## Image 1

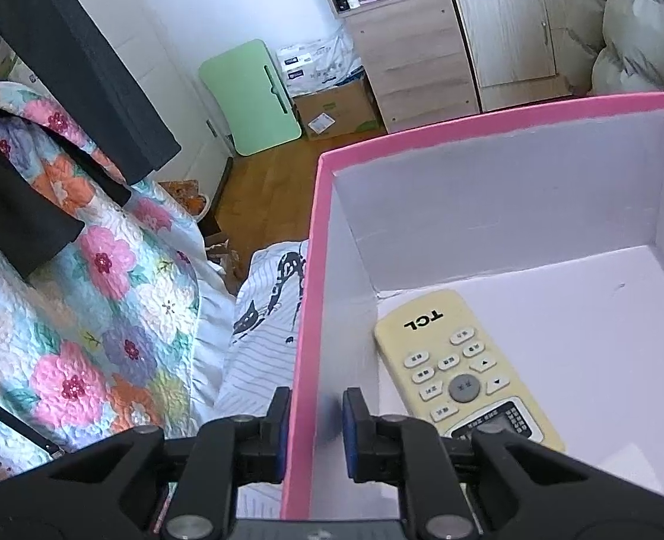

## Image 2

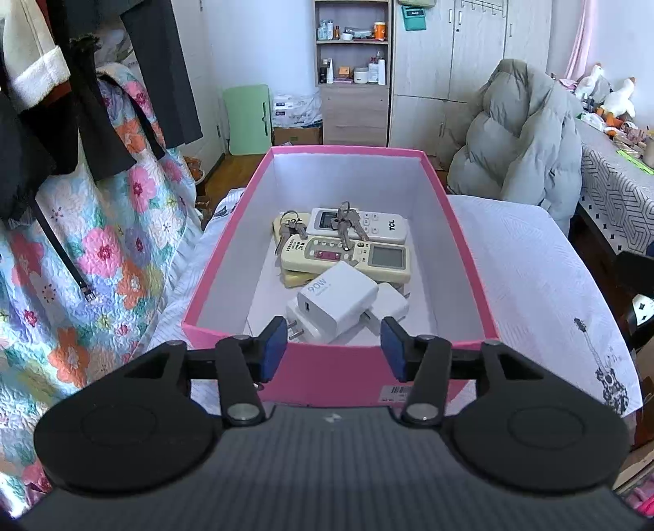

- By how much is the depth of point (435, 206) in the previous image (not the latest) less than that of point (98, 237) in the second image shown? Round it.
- 16 in
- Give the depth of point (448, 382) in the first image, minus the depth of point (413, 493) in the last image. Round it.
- 7 in
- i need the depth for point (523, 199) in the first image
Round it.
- 9 in
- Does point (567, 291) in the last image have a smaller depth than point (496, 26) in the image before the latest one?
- yep
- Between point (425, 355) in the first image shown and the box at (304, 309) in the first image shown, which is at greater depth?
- point (425, 355) in the first image shown
